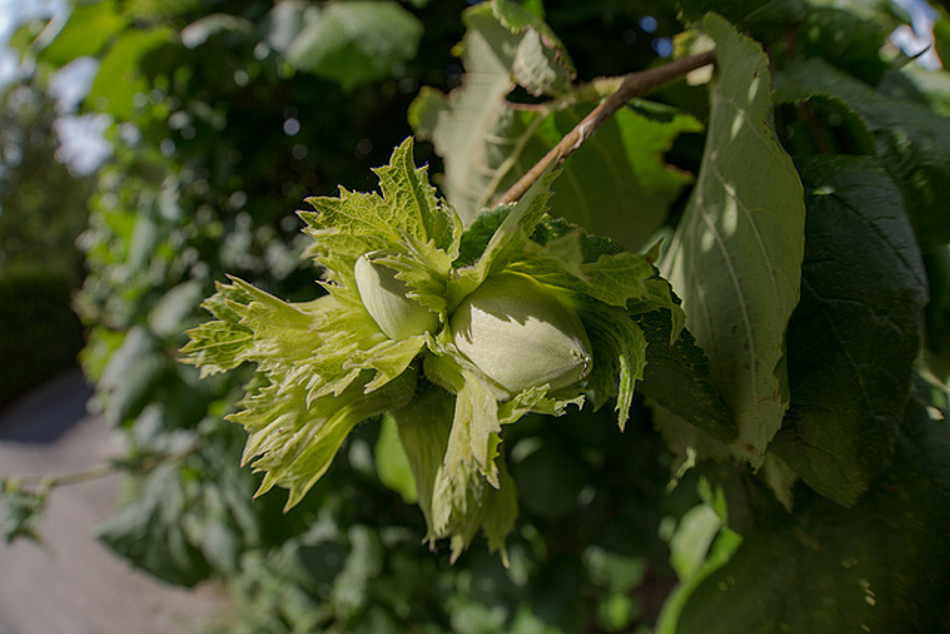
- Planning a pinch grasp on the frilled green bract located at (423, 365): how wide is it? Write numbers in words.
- five centimetres
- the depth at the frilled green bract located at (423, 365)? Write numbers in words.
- ten centimetres
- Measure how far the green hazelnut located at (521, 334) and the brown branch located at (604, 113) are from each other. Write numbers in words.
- four centimetres
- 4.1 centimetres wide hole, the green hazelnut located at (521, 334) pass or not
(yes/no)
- yes
